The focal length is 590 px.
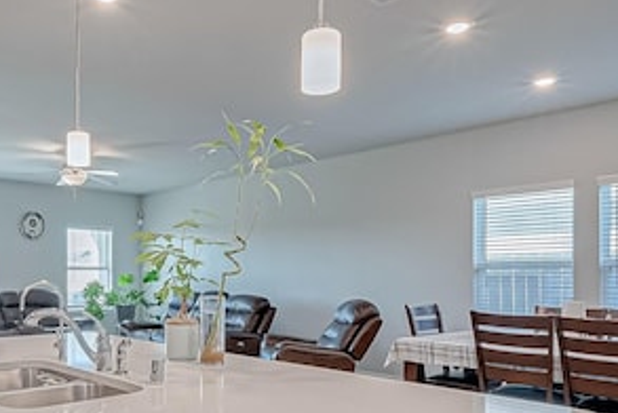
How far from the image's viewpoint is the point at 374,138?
20.8 ft

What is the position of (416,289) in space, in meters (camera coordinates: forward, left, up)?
(6.28, -1.06, -0.89)

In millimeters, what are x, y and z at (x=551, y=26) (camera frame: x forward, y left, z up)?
(3712, -1325, 991)

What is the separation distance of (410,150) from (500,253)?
1.46 metres

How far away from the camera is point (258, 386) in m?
1.57

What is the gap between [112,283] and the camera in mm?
9264

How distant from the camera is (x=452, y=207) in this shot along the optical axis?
6103 millimetres

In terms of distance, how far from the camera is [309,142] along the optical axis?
6.45 metres

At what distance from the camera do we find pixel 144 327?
830 centimetres

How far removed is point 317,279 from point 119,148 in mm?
2798

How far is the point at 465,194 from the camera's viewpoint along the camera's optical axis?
19.8 feet

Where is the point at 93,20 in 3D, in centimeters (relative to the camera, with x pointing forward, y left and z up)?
(330, 122, 104)

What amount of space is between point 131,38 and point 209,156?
11.7ft

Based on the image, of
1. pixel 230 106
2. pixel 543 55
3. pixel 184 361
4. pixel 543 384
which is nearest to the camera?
pixel 184 361

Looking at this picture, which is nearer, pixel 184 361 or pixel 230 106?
pixel 184 361

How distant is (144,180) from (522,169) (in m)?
5.10

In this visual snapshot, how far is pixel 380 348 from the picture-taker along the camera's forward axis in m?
6.57

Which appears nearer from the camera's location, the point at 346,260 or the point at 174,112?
the point at 174,112

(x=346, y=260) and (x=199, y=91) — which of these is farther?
(x=346, y=260)

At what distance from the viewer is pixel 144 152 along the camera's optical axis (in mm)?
6759

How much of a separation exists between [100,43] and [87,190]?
5.94 metres

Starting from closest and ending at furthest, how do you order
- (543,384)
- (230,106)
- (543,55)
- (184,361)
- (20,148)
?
(184,361), (543,384), (543,55), (230,106), (20,148)

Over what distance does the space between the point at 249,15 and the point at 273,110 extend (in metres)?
1.98
